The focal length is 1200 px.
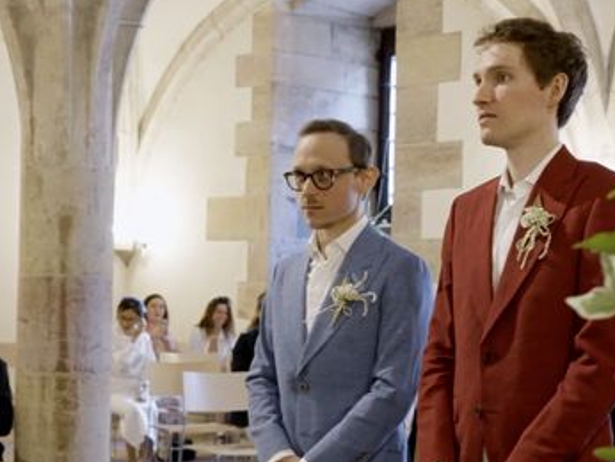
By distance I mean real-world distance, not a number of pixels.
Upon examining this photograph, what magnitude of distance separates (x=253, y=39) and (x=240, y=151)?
1109mm

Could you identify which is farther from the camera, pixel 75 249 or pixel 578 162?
pixel 75 249

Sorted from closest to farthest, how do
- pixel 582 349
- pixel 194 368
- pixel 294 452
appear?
pixel 582 349, pixel 294 452, pixel 194 368

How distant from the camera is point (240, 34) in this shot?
12.2 m

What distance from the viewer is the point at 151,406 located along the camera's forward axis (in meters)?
9.32

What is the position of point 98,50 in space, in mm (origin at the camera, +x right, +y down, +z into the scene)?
(-1138, -982, 6704)

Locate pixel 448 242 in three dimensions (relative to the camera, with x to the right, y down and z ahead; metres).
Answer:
(0.28, 0.02, 2.35)

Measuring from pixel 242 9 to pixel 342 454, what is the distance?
32.3ft

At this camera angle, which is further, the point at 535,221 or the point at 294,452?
the point at 294,452

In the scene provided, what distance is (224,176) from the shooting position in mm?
12352

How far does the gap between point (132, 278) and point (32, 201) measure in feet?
22.0

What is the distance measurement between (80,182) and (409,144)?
481cm

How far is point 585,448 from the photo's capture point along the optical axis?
6.60 ft

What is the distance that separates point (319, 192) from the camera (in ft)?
8.52

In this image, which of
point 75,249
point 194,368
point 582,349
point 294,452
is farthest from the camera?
point 194,368

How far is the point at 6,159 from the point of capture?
42.5ft

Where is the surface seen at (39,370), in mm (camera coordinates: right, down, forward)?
(-1452, 760, 6580)

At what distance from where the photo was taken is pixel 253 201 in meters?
12.0

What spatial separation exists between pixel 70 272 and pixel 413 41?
17.2ft

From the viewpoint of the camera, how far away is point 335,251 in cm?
264

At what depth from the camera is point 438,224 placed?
34.7 feet

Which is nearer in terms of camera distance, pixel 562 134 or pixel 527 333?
pixel 527 333

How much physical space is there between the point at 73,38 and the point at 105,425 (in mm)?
2145
